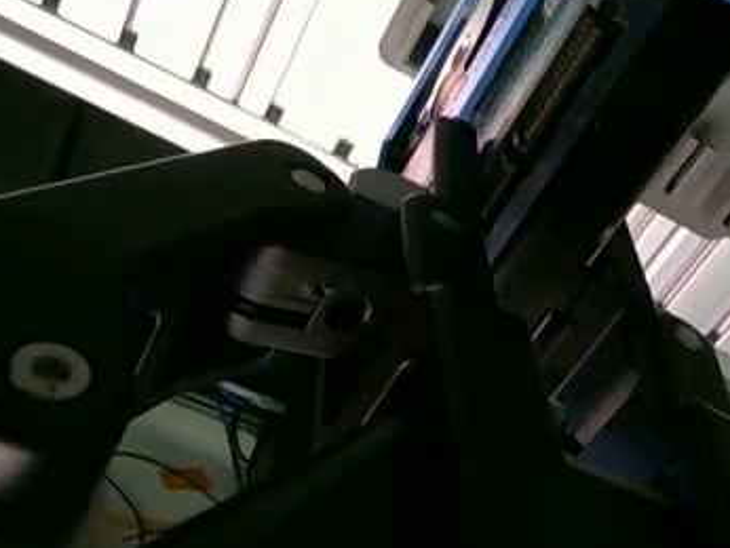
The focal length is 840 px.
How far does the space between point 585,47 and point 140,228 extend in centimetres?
7.1

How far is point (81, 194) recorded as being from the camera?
9.5 centimetres

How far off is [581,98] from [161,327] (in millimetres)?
70

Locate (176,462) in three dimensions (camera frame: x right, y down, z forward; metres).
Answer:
(-0.333, 0.337, 1.537)

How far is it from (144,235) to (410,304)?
1.25 inches

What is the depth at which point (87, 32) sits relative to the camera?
433 millimetres

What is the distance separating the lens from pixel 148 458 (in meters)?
1.54

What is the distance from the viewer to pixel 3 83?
1.35 metres

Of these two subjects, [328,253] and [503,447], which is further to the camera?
[328,253]

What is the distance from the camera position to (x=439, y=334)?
92 millimetres

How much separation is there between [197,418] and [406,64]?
1.16 meters

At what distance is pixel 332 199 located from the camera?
11.2 cm

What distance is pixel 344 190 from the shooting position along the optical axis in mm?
116

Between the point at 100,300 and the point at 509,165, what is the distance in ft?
0.25

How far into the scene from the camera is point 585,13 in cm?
12.5

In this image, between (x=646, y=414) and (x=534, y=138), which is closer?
(x=646, y=414)

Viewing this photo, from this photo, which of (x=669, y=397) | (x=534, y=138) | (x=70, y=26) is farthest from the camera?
(x=70, y=26)

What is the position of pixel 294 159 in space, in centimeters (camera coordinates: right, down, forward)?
(-0.9, -1.6, 11.6)

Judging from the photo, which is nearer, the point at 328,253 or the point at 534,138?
the point at 328,253

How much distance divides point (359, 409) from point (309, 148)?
35.0 centimetres

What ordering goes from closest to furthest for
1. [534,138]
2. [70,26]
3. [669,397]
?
1. [669,397]
2. [534,138]
3. [70,26]

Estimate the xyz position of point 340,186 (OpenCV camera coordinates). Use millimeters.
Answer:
(-3, -12, 116)

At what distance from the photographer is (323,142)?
0.44m
